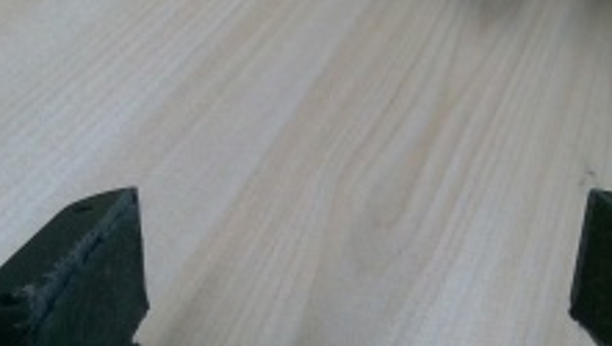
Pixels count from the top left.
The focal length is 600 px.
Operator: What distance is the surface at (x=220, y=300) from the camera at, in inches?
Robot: Approximately 5.1 inches.
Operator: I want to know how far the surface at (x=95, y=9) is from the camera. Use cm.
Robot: 16.4 centimeters from the camera.
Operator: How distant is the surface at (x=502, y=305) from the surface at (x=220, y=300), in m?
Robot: The distance is about 0.075 meters.
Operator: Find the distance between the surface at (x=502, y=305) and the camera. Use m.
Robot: Somewhere near 0.155 meters.
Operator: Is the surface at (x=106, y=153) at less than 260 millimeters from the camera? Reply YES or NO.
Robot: YES.
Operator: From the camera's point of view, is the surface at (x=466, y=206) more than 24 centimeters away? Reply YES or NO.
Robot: NO.
